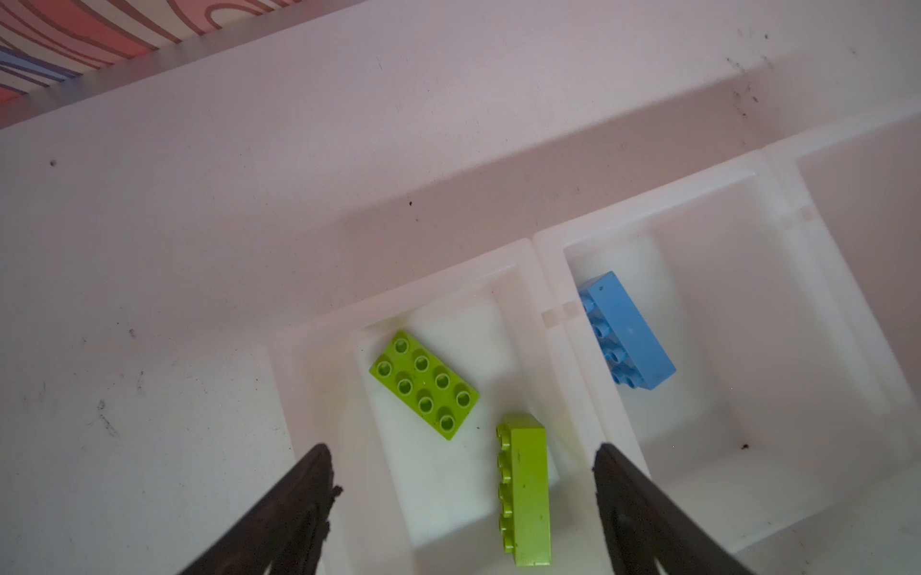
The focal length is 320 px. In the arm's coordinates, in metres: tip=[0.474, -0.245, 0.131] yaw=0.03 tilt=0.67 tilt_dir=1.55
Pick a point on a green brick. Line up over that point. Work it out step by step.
Green brick: pixel (407, 368)
Going straight down, the gripper lands at: (452, 409)
Gap right in the picture: about -0.027 m
Gap up in the picture: about 0.023 m
Picture right, in the arm's axes = (cos(yaw), sin(yaw)) = (cos(0.03), sin(0.03)) = (1.000, 0.030)
Picture up, in the arm's axes = (-sin(yaw), cos(yaw)) = (-0.030, 1.000)
Move = gap right * picture right + gap up * picture up = -0.027 * (1.000, 0.030) + 0.023 * (-0.030, 1.000) = (-0.028, 0.022) m
New position = tip + move = (0.474, -0.245) + (-0.028, 0.022) = (0.446, -0.223) m
Length of the move = sqrt((-0.028)^2 + 0.022^2) = 0.036 m
Already lined up (within 0.02 m)? 0.036 >= 0.02, so no
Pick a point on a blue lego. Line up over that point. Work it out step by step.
Blue lego: pixel (641, 366)
Going straight down, the gripper lands at: (452, 409)
Gap right in the picture: about 0.105 m
Gap up in the picture: about 0.024 m
Picture right, in the arm's axes = (cos(yaw), sin(yaw)) = (cos(0.03), sin(0.03)) = (1.000, 0.030)
Picture up, in the arm's axes = (-sin(yaw), cos(yaw)) = (-0.030, 1.000)
Move = gap right * picture right + gap up * picture up = 0.105 * (1.000, 0.030) + 0.024 * (-0.030, 1.000) = (0.104, 0.027) m
New position = tip + move = (0.474, -0.245) + (0.104, 0.027) = (0.578, -0.218) m
Length of the move = sqrt(0.104^2 + 0.027^2) = 0.107 m
Already lined up (within 0.02 m)? 0.107 >= 0.02, so no
